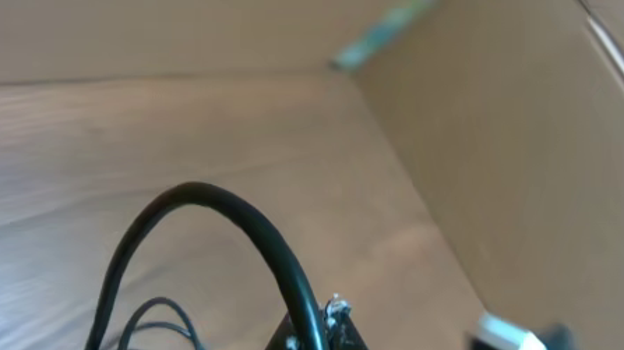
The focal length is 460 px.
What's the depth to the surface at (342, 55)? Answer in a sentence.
The camera is 955 millimeters from the surface at (342, 55).
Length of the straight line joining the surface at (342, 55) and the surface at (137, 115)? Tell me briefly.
Around 488 millimeters.
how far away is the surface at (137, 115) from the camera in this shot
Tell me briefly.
608 millimeters from the camera.
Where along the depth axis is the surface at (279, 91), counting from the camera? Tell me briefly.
827 millimeters or so.
